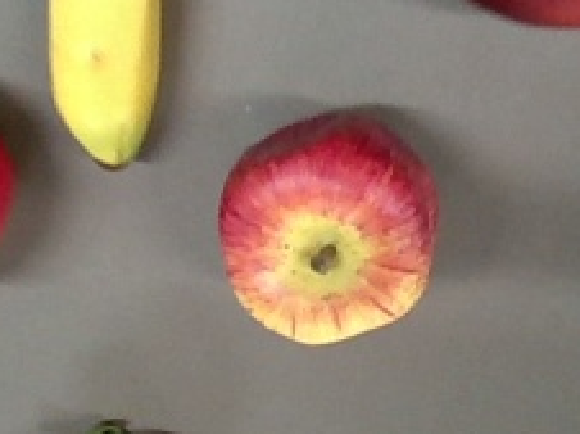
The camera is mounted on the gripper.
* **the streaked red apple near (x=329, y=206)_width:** 6.7 cm
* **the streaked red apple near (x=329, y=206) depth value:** 29.0 cm
